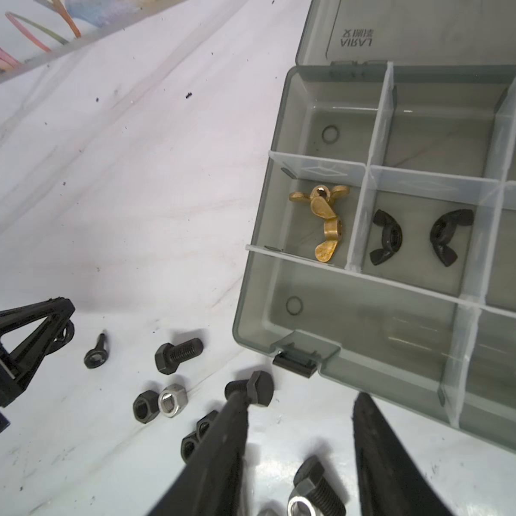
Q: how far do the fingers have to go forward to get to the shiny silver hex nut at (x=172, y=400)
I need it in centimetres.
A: 12.7
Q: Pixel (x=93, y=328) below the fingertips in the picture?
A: No.
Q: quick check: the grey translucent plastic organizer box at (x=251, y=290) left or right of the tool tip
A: left
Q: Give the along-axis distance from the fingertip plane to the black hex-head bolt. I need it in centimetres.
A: 13.5
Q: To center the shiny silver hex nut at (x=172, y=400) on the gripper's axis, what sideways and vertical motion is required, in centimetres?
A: left by 12.5 and down by 16.1
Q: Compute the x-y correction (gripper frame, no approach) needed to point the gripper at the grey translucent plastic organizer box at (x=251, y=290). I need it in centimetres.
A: left by 3.8 and down by 3.8
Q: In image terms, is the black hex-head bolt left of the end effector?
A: Yes.
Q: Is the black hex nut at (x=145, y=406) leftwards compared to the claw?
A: Yes.
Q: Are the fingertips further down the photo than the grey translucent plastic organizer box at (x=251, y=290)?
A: Yes.
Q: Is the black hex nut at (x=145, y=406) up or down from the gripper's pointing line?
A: down
